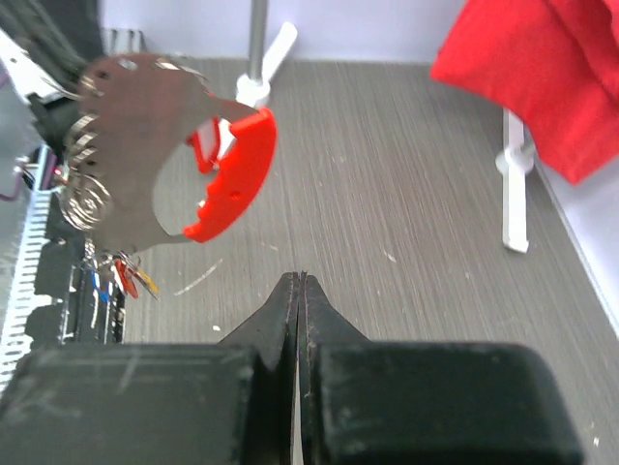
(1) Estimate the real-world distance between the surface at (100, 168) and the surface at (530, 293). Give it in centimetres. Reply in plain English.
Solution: Going straight from the surface at (100, 168) to the surface at (530, 293) covers 61.2 cm.
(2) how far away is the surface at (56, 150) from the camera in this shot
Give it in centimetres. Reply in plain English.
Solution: Looking through the camera, the surface at (56, 150) is about 45.9 cm away.
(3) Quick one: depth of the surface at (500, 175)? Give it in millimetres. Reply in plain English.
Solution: From the viewpoint of this photo, the surface at (500, 175) is 675 mm away.
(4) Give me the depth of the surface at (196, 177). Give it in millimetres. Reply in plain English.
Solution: The estimated depth of the surface at (196, 177) from the camera is 587 mm.
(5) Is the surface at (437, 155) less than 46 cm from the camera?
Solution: no
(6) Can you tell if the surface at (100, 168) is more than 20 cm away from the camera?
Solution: no
